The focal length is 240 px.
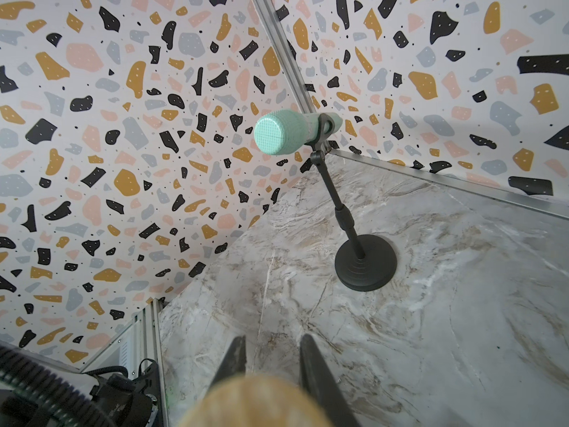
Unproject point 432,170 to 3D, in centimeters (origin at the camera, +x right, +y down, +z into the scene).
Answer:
(34.3, -9.3, 57.7)

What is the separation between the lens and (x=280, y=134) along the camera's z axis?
230 mm

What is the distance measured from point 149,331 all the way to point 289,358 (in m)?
0.446

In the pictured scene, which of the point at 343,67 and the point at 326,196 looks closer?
the point at 343,67

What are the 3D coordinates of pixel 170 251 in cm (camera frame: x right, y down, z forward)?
(-35.3, 10.8, 71.8)

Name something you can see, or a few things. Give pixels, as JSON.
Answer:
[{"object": "rounded butt", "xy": [254, 402]}]

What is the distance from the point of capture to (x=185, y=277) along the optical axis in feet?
2.529

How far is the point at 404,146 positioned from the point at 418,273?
30.2 cm

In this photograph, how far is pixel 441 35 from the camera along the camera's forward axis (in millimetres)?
388

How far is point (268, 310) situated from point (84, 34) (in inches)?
26.38

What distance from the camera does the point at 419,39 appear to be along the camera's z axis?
414mm

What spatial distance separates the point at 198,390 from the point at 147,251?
0.388 meters

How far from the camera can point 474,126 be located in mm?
442

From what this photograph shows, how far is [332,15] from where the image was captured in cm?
50.2

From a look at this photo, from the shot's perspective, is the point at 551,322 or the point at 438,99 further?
the point at 438,99

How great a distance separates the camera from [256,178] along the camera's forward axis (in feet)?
2.564

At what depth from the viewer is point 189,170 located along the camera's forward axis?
2.202 ft
